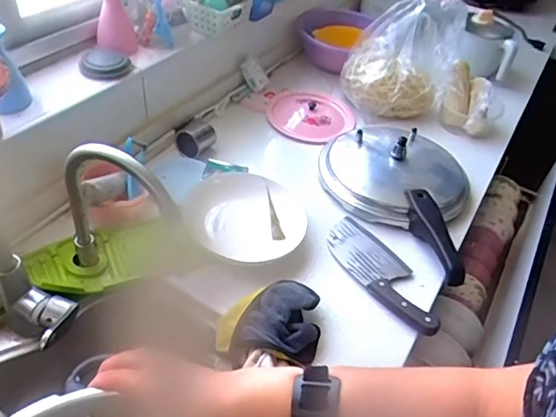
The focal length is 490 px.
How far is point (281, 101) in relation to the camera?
3.795 feet

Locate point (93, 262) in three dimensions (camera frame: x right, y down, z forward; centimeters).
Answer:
(-27.5, 8.0, 72.2)

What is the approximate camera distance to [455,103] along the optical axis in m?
1.114

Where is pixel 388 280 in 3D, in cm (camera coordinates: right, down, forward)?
(17.3, 11.4, 76.3)

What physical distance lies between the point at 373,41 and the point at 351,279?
65.0cm

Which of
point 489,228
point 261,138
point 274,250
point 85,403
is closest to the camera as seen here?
point 85,403

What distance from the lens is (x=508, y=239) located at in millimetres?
1253

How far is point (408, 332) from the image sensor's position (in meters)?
0.711

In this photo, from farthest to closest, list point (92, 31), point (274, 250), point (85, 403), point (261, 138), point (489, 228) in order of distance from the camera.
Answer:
1. point (489, 228)
2. point (261, 138)
3. point (92, 31)
4. point (274, 250)
5. point (85, 403)

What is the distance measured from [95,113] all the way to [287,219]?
38.1cm

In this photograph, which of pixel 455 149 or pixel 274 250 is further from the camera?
pixel 455 149

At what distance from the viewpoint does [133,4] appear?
92.1cm

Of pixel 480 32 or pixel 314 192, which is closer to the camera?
pixel 314 192

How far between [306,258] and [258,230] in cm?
9.8

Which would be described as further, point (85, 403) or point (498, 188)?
point (498, 188)

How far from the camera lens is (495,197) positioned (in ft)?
4.290

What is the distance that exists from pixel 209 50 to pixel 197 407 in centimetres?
83.1

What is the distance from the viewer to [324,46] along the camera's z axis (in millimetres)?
1274

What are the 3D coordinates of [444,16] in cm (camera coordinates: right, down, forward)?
(40.5, -46.9, 118.3)

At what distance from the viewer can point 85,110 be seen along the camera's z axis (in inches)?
32.52

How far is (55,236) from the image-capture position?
792 mm

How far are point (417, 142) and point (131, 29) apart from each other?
61.6cm

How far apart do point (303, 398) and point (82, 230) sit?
0.430 m
